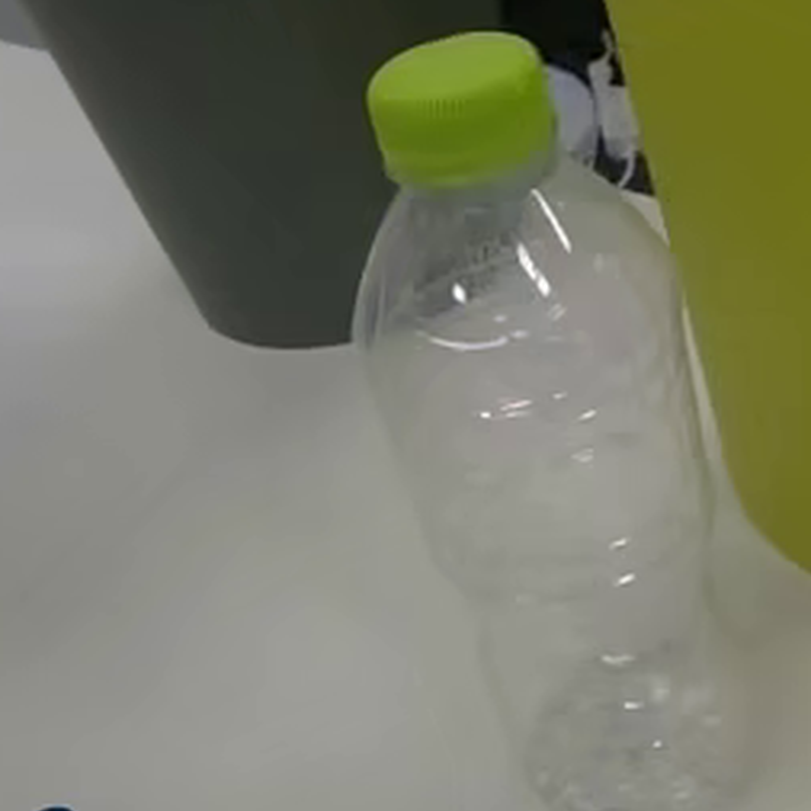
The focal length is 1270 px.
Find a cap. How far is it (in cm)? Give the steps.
Position in the image: (463, 110)
Edges: (376, 133), (550, 90)
Size in pixels = √((550 - 376)² + (133 - 90)²) = 179 px
True size ≈ 3.1 cm
Depth = focal length × true size / size in pixels = 1270 × 3.1 / 179 = 22.0 cm
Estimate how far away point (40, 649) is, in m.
0.428
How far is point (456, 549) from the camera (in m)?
0.259
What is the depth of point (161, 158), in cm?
47.4
